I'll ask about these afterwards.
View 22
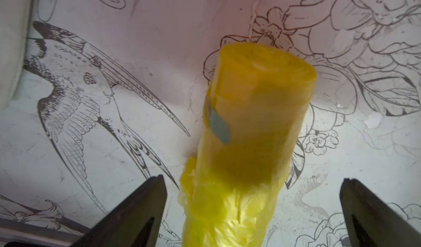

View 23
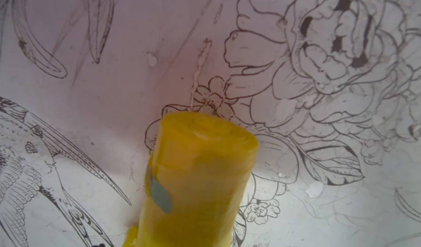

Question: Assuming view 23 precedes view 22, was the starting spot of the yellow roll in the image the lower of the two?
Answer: Yes

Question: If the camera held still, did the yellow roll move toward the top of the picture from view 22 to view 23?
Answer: No

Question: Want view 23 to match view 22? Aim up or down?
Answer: Down

